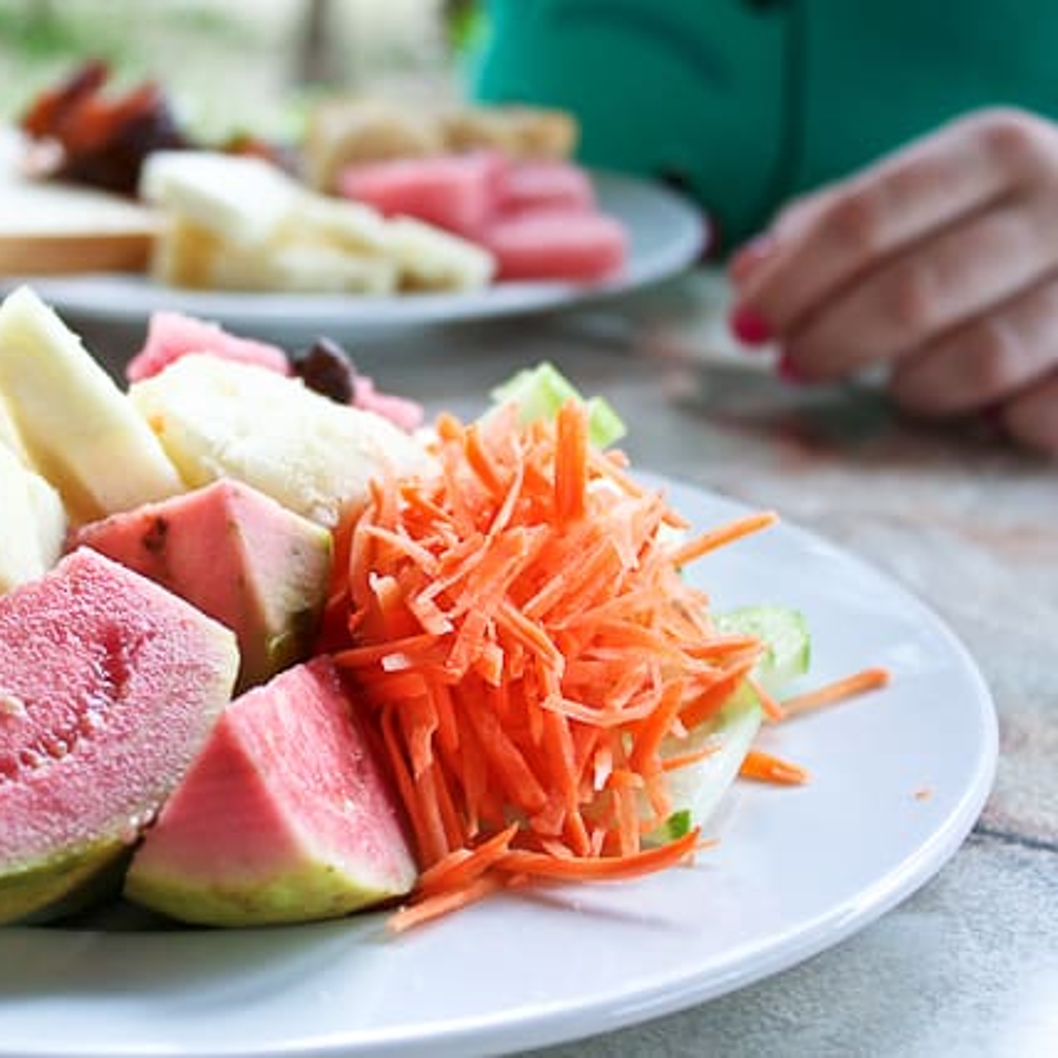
How wide should I open the fingers to get around the orange carrot shred pile at x=531, y=655?
=> 0.075 meters
